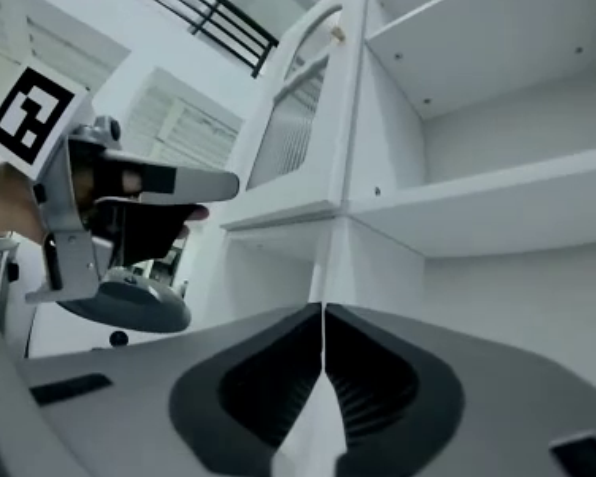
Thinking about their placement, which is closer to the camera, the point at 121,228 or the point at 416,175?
the point at 121,228

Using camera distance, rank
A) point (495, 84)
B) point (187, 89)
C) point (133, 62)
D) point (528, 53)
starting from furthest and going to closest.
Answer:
point (187, 89)
point (133, 62)
point (495, 84)
point (528, 53)

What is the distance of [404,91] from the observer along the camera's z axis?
38.4cm

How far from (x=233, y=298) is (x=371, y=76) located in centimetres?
45.1

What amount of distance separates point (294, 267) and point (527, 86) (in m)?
0.62

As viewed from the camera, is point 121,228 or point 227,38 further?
point 227,38

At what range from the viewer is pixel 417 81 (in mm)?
356

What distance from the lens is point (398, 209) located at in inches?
8.13

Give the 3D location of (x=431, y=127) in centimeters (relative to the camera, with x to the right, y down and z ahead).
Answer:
(29.1, -23.4, 43.3)

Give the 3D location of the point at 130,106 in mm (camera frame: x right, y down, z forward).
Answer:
(-1116, -798, 1256)

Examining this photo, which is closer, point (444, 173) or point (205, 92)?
point (444, 173)

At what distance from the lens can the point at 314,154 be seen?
277 millimetres

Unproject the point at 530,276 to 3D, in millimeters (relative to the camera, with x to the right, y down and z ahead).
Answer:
(328, 71, 259)

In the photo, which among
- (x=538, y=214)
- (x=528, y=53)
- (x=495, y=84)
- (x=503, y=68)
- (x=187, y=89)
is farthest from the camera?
(x=187, y=89)

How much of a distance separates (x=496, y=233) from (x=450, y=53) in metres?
0.31

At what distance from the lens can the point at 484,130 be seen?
1.142 ft

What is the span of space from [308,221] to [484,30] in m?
0.41

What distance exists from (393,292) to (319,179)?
18.1cm

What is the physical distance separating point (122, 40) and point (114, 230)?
1.95m

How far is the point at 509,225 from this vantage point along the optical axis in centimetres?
19.2

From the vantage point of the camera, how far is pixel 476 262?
0.32m

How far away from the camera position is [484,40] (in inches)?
9.14

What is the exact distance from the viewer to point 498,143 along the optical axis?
0.33 m
